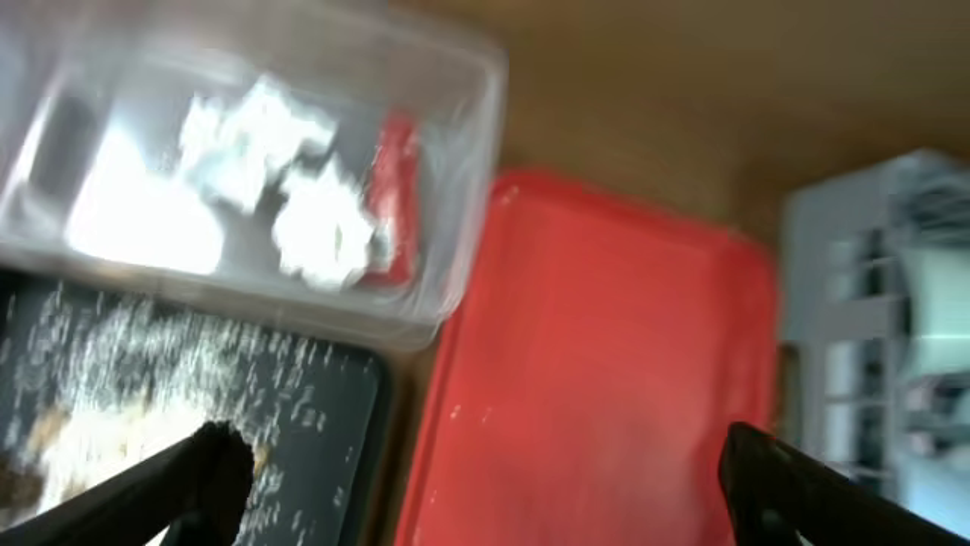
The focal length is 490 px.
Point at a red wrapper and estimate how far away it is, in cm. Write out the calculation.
Position in the image: (391, 188)
Edge pixels: (392, 284), (395, 113)
Apparent size = √((395 - 392)² + (284 - 113)²) = 171 px
Actual size ≈ 14.0 cm
Depth = focal length · actual size / apparent size = 490 · 14.0 / 171 = 40.1 cm
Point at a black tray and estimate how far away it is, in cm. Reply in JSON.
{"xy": [62, 319], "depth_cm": 32.4}
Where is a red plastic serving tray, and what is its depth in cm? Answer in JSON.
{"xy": [608, 355], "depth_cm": 41.9}
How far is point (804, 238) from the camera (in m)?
0.476
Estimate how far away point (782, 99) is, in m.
0.534
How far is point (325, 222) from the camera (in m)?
0.356
